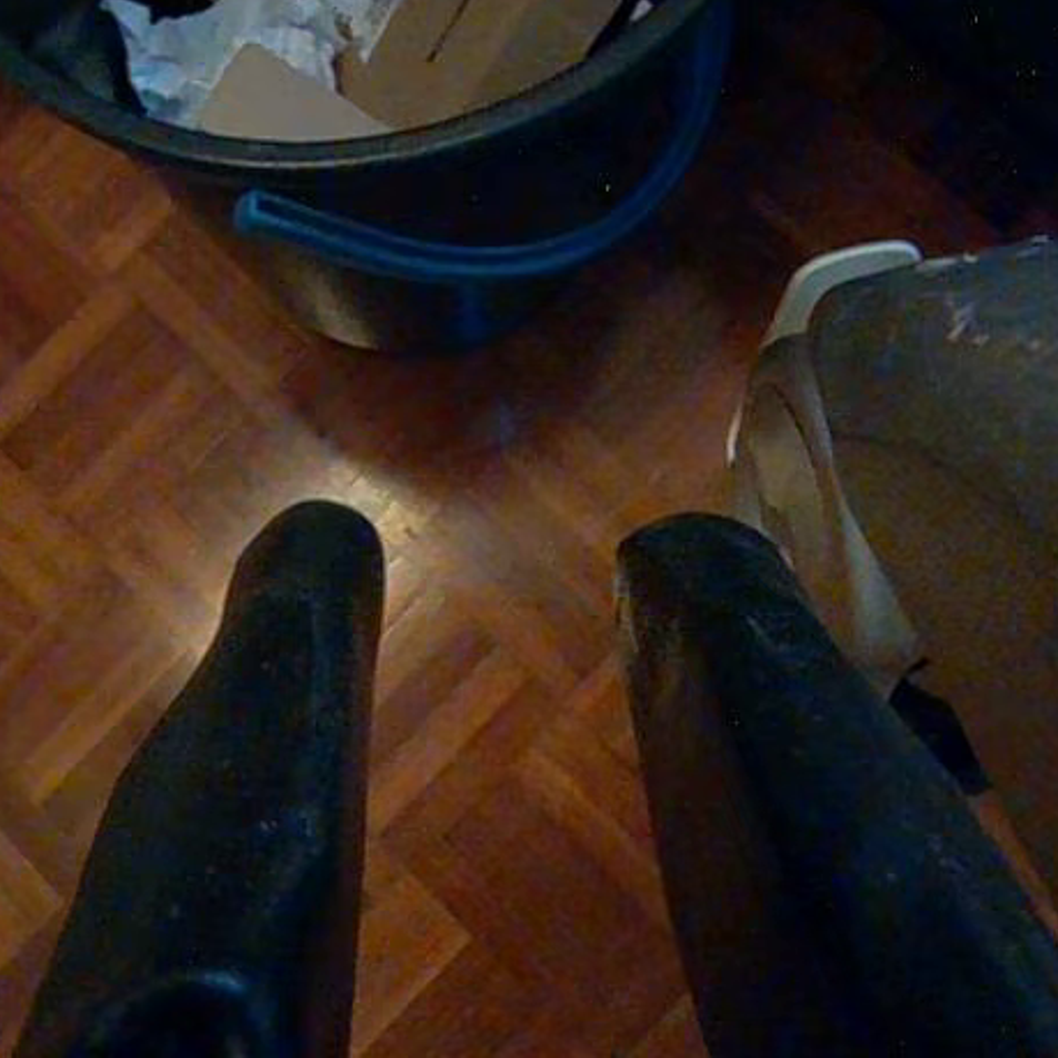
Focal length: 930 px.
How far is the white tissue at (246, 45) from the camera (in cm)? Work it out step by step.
Actual size ≈ 9.0 cm
Endpoints: (130, 65), (339, 30)
Size in the image = √((339 - 130)² + (65 - 30)²) = 212 px
Depth = focal length · actual size / size in the image = 930 · 9.0 / 212 = 39.5 cm
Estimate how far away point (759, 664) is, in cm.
6.9
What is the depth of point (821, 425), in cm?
17.3
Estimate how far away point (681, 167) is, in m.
0.34
